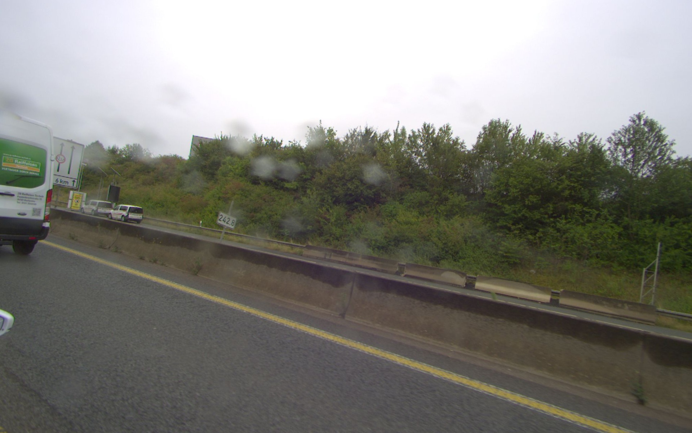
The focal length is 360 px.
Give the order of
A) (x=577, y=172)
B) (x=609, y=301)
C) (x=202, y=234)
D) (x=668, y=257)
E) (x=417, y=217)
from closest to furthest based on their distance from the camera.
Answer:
1. (x=609, y=301)
2. (x=668, y=257)
3. (x=577, y=172)
4. (x=417, y=217)
5. (x=202, y=234)

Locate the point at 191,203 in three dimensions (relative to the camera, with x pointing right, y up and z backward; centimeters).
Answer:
(-1900, 262, -4318)

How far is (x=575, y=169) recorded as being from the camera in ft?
90.3

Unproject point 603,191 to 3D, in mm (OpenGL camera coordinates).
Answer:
(19652, 2553, -27290)

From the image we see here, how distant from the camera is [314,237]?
112 ft

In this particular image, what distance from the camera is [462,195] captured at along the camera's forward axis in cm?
3347

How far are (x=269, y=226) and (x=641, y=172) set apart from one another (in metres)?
31.9

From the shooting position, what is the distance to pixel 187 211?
4294 centimetres

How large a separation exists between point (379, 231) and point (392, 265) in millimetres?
7132

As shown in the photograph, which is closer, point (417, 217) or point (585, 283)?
point (585, 283)

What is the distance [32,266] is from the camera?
6823 mm

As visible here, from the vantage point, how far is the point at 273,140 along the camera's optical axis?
5576 centimetres

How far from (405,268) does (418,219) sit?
31.2ft

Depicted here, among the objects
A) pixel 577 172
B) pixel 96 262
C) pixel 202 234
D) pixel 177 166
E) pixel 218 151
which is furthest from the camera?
pixel 177 166

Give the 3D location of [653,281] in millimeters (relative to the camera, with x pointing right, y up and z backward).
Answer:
(19566, -3420, -22772)

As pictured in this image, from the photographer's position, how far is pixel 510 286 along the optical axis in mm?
20722

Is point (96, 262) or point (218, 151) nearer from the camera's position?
point (96, 262)

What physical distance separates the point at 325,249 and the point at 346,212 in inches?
358

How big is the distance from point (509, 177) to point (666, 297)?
42.2 ft

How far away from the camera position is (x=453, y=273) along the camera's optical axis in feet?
72.3

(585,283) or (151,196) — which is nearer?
(585,283)

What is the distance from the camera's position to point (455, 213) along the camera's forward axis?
105 feet

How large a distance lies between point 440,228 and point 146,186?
2117 inches
